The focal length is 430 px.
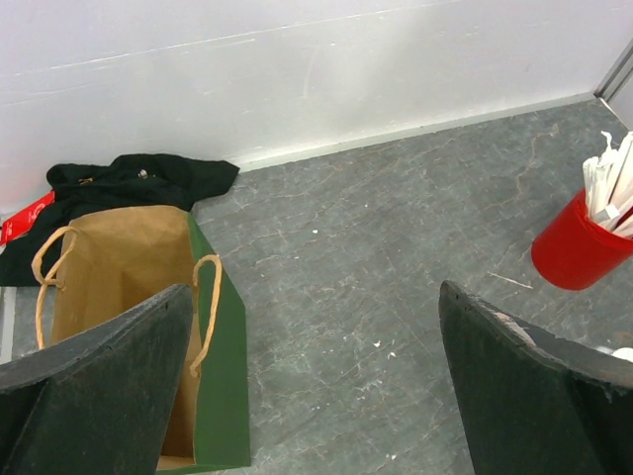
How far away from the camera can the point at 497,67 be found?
2.445ft

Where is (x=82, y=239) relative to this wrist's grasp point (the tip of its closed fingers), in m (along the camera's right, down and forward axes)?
(-0.216, -0.017, 0.247)

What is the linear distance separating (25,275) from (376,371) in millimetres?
528

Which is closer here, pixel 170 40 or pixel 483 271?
pixel 170 40

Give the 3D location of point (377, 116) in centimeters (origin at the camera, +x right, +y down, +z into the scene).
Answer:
(10.9, -21.8, 76.8)

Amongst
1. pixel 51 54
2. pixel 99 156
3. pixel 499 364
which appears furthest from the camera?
pixel 99 156

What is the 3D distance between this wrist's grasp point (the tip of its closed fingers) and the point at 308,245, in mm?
530

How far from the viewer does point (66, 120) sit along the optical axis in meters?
0.611

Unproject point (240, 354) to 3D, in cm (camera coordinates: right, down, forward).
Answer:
(-9.6, 14.9, 54.2)

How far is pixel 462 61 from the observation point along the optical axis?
0.714 metres

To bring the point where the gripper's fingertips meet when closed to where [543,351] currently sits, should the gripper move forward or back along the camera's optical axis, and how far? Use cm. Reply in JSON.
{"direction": "back", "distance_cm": 6.4}

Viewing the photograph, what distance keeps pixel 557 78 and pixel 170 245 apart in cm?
78.0

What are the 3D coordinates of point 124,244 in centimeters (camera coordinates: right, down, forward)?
(-19.3, 0.8, 42.8)

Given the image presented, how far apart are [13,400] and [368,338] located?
567 millimetres

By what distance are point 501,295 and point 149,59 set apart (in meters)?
0.599

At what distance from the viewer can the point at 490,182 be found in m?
0.740

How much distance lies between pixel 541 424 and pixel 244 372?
1.708 ft

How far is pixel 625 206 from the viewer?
0.520 metres

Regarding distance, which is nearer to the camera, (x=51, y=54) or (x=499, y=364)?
(x=499, y=364)

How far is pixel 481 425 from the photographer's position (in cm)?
10.9

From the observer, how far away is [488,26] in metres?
0.666

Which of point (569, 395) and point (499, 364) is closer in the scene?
point (569, 395)

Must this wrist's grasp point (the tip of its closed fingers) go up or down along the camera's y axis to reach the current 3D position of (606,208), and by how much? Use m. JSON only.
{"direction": "up", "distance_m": 0.055}

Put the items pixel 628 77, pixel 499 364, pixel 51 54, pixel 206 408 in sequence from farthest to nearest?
pixel 628 77 > pixel 51 54 > pixel 206 408 > pixel 499 364

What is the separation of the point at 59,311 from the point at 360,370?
37.7 centimetres

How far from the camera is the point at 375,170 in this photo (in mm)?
754

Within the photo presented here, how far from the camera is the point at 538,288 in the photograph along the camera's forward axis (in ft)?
2.107
